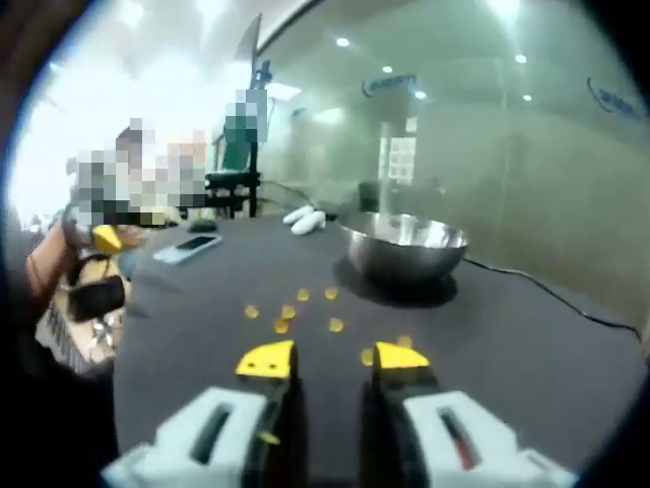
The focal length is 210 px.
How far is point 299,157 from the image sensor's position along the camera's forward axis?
109.3cm

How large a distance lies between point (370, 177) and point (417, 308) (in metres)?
0.60

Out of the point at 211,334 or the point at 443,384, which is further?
the point at 211,334

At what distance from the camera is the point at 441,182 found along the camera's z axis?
0.55m

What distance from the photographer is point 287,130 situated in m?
1.15

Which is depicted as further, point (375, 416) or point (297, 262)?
point (297, 262)

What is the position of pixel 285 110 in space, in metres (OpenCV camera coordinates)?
(-0.307, -0.853, 1.128)

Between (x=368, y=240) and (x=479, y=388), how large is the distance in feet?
0.65

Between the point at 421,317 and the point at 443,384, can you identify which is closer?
the point at 443,384

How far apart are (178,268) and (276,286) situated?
199 mm

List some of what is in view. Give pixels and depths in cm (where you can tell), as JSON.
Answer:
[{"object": "stainless steel bowl", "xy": [404, 248], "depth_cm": 21.9}, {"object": "phone", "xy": [186, 244], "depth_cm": 40.5}, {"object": "black cable", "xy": [587, 315]}]

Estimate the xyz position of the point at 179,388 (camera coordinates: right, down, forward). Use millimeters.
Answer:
(-127, 117, 109)

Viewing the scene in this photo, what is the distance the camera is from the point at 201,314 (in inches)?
8.23

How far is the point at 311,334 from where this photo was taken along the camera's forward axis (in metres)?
0.20

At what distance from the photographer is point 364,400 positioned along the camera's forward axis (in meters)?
0.13

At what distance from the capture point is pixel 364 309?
25.4 cm

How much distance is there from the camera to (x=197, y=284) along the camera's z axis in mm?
272

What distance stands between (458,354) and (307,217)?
1.599ft
